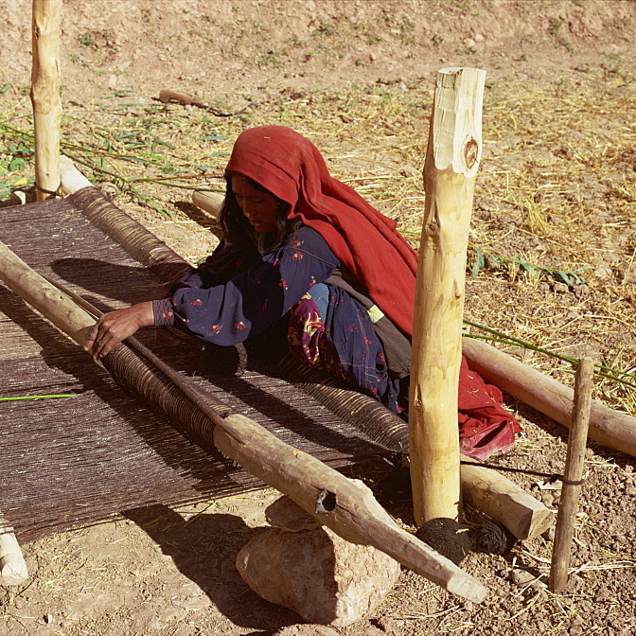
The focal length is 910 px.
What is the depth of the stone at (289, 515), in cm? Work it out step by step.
Opposite edges: (275, 500), (313, 529)
True size ≈ 13.0 cm
Size in pixels = sqrt((313 - 275)^2 + (529 - 500)^2) = 48 px
Depth = focal length * true size / size in pixels = 910 * 13.0 / 48 = 246.5 cm
